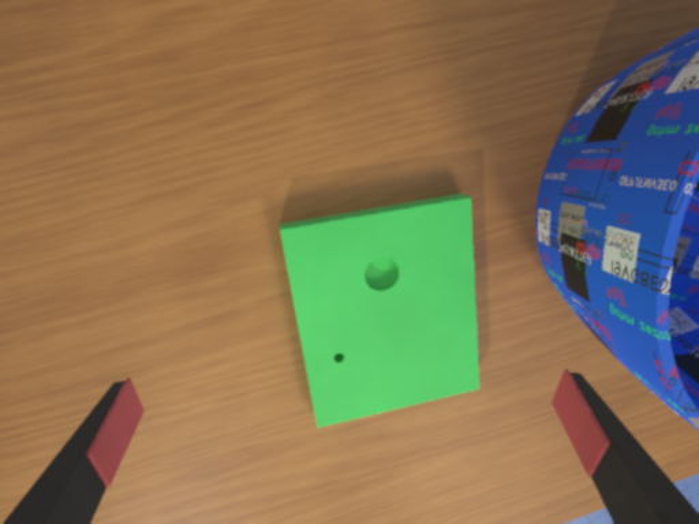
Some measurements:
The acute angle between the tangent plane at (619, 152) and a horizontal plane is 80 deg.
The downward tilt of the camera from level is 70 deg.
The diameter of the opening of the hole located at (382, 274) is 0.016 m.
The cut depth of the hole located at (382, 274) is 0.004 m.
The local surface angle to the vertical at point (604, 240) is 9 deg.
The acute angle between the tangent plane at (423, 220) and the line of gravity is 90 deg.
